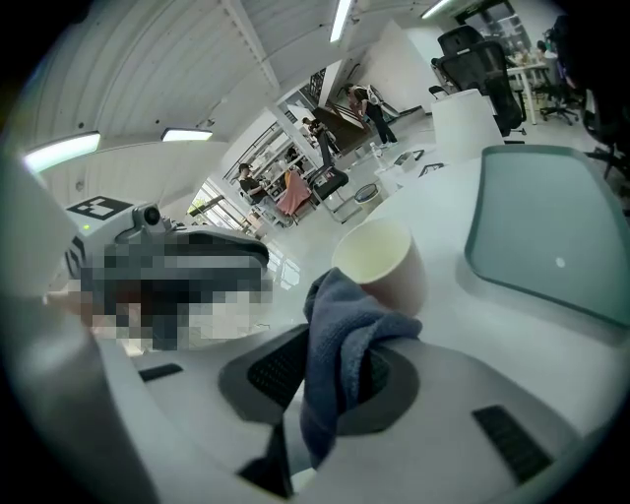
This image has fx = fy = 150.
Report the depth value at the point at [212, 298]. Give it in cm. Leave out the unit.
9.3
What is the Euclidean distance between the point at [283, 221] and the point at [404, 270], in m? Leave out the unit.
3.186
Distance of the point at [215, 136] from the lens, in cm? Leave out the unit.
253.8
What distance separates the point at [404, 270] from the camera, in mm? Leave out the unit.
108
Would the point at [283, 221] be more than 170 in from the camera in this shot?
Nope.
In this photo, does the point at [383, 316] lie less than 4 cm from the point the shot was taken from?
Nope.
